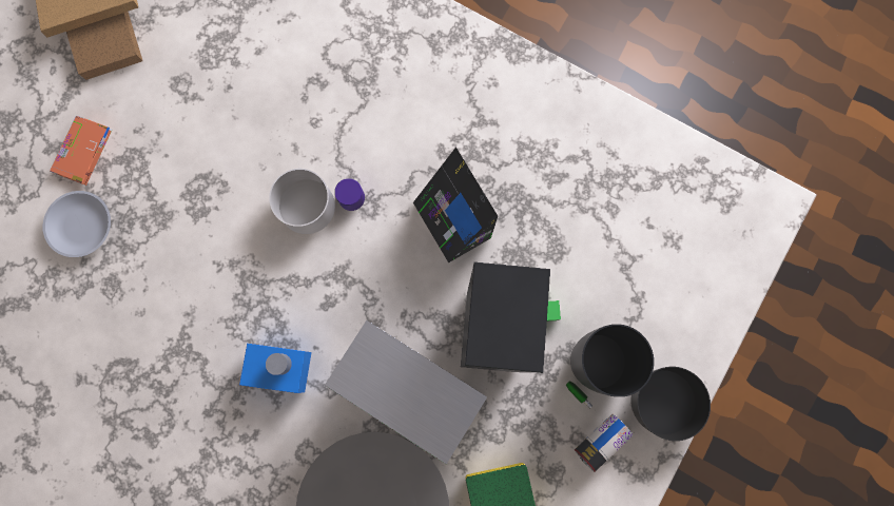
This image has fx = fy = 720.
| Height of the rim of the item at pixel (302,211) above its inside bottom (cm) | 4cm |
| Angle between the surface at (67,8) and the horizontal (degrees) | 12 degrees |
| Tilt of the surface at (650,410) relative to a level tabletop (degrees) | 0 degrees |
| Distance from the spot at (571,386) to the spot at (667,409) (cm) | 12cm |
